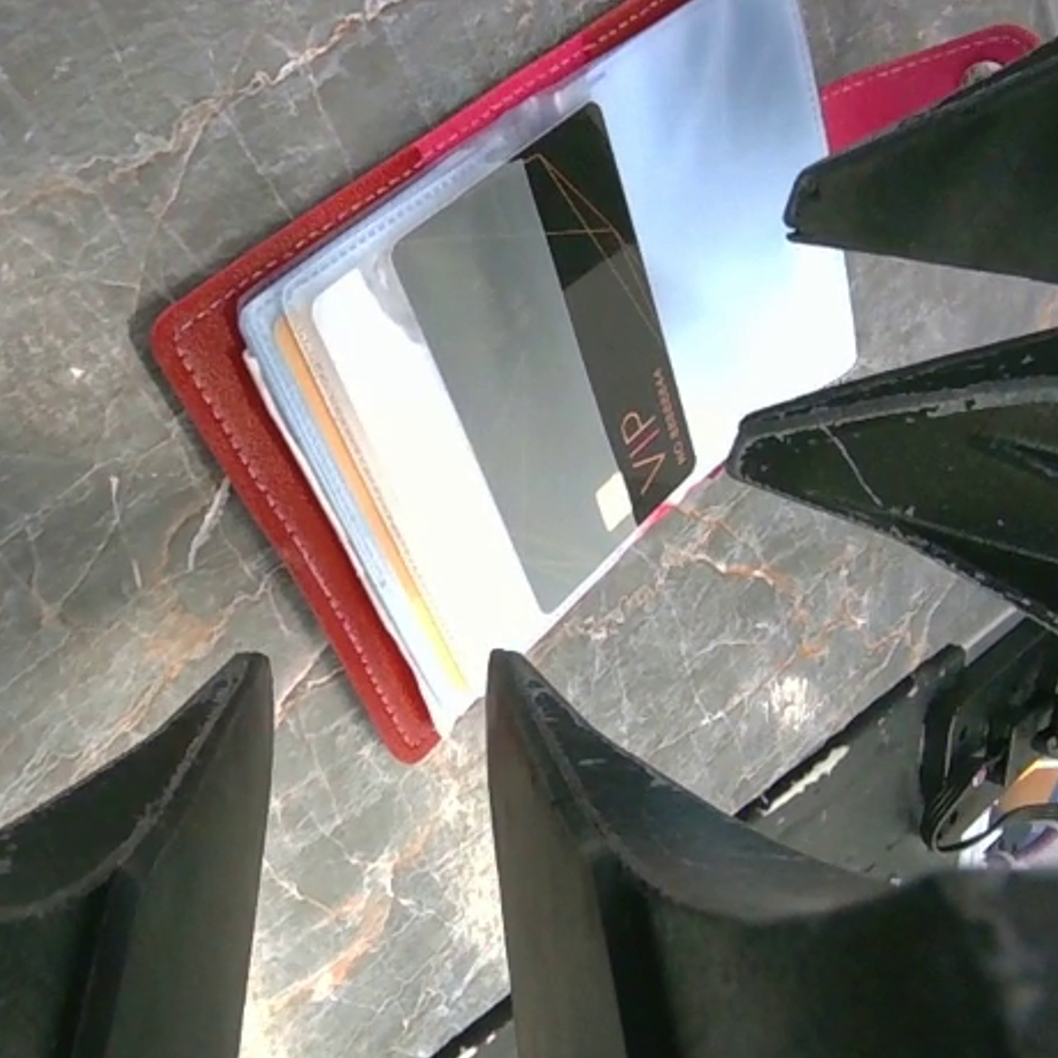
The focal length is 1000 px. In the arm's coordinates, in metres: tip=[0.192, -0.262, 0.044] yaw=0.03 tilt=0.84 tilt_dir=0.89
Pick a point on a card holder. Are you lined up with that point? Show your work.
Card holder: at (884, 93)
Spot straight below the gripper: (257, 609)
Offset right in the image ≈ 0.168 m
Offset up in the image ≈ 0.098 m
Image right, in the arm's axes = (cos(yaw), sin(yaw)) = (cos(0.03), sin(0.03)) = (1.000, 0.030)
Image up, in the arm's axes = (-sin(yaw), cos(yaw)) = (-0.030, 1.000)
Move = offset right · image right + offset up · image up = 0.168 · (1.000, 0.030) + 0.098 · (-0.030, 1.000) = (0.165, 0.103) m
Goal = tip + move = (0.192, -0.262) + (0.165, 0.103) = (0.357, -0.159) m
Distance to move = √(0.165² + 0.103²) = 0.195 m
Lined up (within 0.02 m)? 0.195 ≥ 0.02, so no
